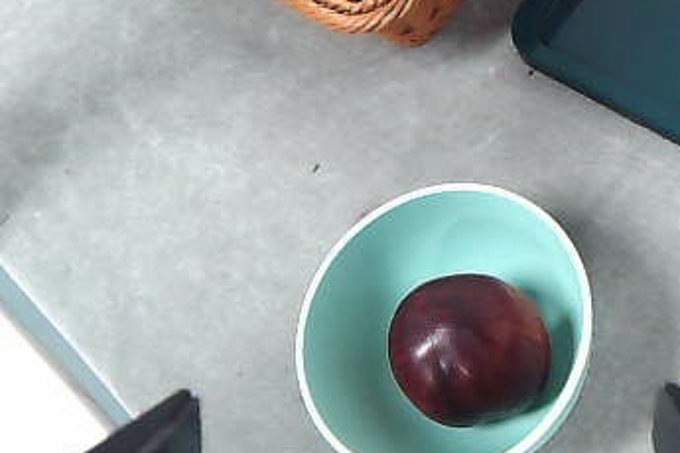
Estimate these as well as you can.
The bowl is at a depth of 37.5 centimetres.
The true width of the plum is 6.4 centimetres.
